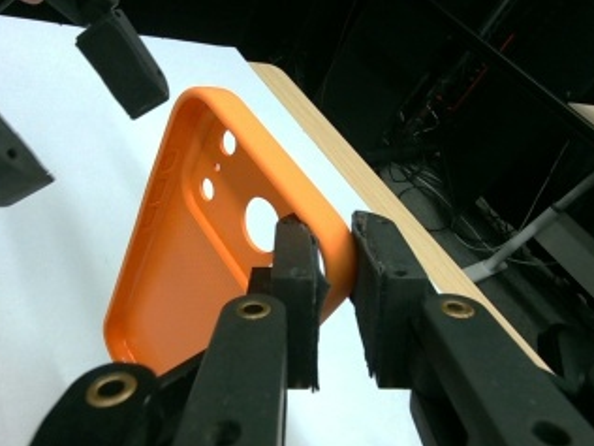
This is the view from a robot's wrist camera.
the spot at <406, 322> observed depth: 2.9 in
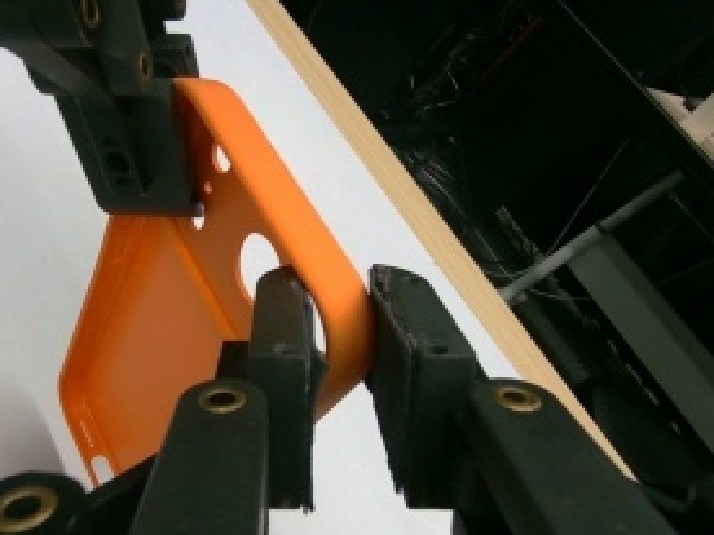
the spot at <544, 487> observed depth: 2.2 in
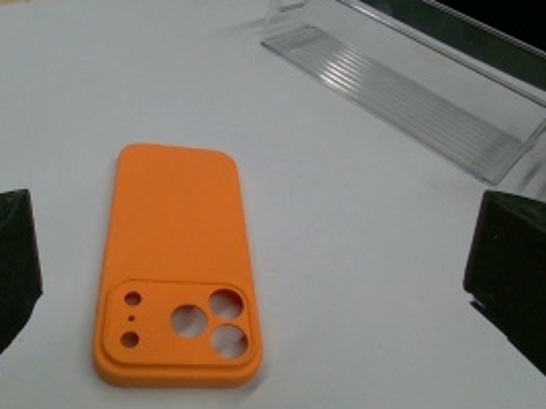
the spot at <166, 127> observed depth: 12.3 in
